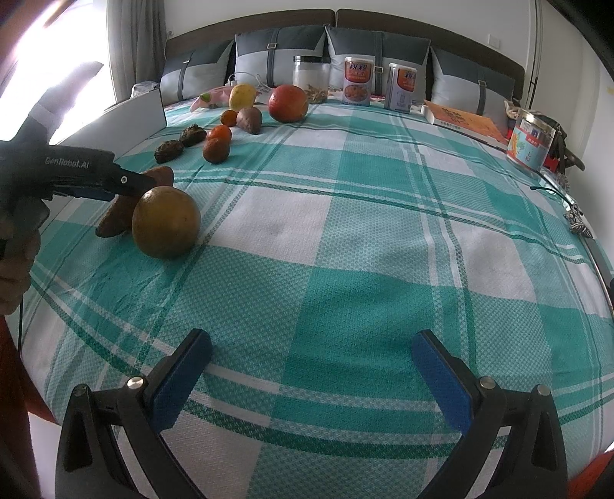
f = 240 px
### What's the camera's distance to the surface at [186, 225]?
0.127 m

### What's the camera's distance to the surface at [189, 163]?
0.241 m

### What's the camera's distance to the surface at [380, 148]?
0.261 m

### What's the camera's distance to the surface at [167, 387]?
0.062 m

### What's the camera's distance to the surface at [378, 266]?
0.139 m

### What's the camera's distance to the surface at [178, 239]?
0.126 m

### How far is the surface at [189, 163] located from the surface at [380, 148]?
0.236 m

